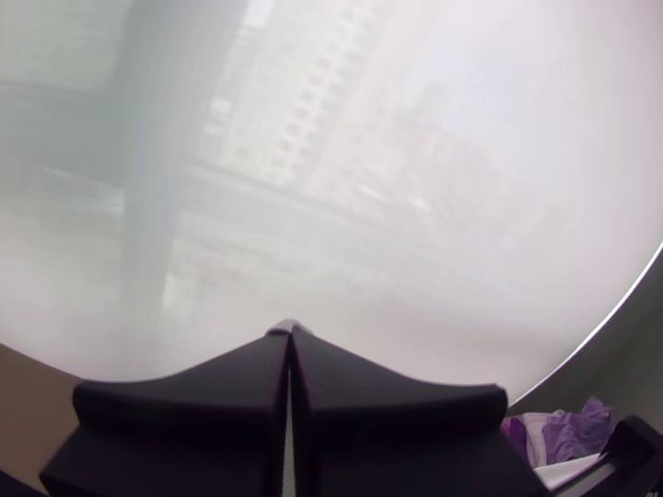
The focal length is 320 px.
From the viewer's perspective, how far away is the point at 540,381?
0.982 metres

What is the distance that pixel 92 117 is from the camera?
0.912ft

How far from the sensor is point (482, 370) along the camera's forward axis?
768mm

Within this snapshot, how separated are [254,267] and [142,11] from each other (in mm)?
369

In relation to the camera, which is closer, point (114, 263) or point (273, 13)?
point (273, 13)

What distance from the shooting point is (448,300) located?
560 millimetres

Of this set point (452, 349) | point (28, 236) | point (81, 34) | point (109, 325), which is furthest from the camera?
point (452, 349)

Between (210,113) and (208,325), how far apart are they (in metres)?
0.340

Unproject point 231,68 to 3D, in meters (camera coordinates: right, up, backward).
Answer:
(-0.101, 0.196, -0.291)

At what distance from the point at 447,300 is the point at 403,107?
1.179ft

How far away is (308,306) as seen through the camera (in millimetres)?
501

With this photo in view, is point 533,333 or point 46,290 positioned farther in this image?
point 533,333

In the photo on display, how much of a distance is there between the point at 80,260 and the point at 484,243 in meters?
0.653

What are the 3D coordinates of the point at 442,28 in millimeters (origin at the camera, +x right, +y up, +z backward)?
(147, 267, -306)

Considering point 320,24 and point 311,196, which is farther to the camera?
point 311,196

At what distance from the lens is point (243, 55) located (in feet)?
0.940

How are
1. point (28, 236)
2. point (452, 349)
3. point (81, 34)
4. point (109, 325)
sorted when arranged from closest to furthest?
1. point (81, 34)
2. point (28, 236)
3. point (109, 325)
4. point (452, 349)

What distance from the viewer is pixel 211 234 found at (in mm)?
396

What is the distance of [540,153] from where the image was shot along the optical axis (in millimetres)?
422

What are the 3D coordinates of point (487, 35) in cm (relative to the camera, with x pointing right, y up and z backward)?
(21.9, 27.9, -31.4)

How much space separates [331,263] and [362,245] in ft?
0.173

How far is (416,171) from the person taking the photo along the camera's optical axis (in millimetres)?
403

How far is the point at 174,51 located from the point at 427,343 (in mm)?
662
